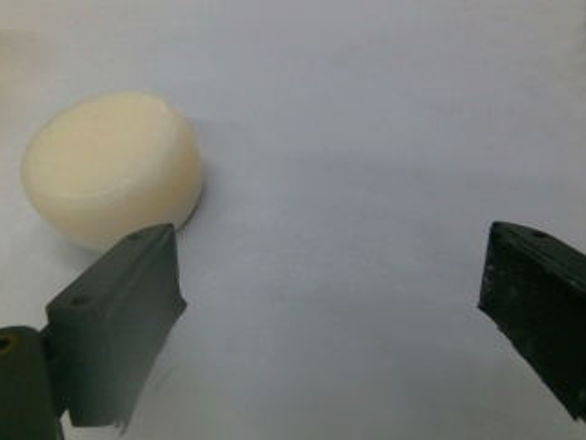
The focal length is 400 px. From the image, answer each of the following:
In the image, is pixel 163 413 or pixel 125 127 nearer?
pixel 163 413

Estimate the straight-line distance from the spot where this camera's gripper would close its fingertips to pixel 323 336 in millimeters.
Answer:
49

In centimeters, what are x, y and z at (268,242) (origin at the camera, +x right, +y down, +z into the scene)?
(-1.0, 1.0, 16.8)

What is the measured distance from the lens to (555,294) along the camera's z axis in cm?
7.2

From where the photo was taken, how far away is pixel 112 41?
25.9cm

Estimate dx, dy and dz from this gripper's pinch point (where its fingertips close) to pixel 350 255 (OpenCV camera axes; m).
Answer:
(0.014, 0.008, 0.049)

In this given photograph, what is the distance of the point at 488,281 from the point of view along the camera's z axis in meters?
0.091

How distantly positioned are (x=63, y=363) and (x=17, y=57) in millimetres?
272

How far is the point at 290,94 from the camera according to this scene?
0.217 meters

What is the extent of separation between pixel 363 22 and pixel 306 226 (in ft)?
0.502

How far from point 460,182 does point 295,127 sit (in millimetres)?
84

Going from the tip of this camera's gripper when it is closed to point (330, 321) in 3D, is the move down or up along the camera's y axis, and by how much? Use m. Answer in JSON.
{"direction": "down", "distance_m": 0.031}

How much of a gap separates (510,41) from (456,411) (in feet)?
0.676

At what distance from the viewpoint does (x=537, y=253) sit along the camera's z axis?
0.077 meters

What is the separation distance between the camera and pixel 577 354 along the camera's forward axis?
0.222ft

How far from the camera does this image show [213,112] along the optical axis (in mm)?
214

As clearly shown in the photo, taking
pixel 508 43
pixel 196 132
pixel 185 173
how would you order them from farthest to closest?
pixel 508 43, pixel 196 132, pixel 185 173

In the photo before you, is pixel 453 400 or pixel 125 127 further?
pixel 125 127

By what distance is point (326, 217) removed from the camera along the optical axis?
0.172 m

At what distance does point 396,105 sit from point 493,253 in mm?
135

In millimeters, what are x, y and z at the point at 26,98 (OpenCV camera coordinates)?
(-157, -72, 234)

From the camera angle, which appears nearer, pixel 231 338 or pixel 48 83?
pixel 231 338

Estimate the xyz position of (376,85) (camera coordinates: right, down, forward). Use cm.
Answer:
(4.5, -7.3, 21.6)

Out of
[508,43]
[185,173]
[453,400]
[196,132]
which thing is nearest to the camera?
[453,400]

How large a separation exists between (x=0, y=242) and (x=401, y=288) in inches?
6.91

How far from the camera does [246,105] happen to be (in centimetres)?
21.5

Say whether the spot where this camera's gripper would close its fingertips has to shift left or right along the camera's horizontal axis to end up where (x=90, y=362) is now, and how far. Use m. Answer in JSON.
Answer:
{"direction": "left", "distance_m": 0.043}
